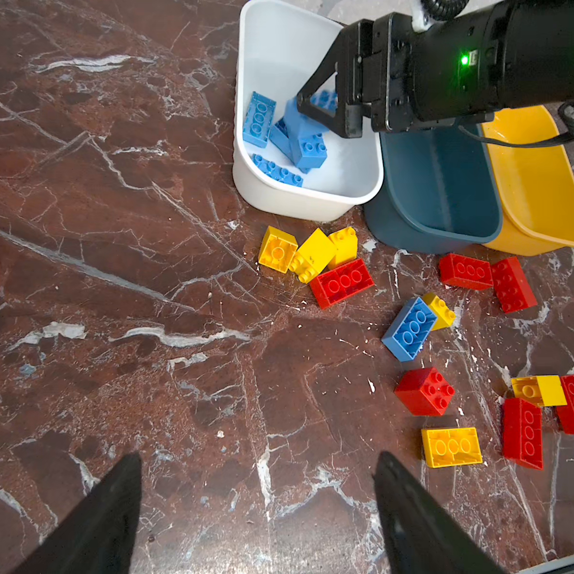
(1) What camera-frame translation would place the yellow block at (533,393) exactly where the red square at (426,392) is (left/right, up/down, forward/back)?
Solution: Left by 162 mm; up by 22 mm; back by 67 mm
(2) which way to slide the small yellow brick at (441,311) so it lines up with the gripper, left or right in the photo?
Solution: Left
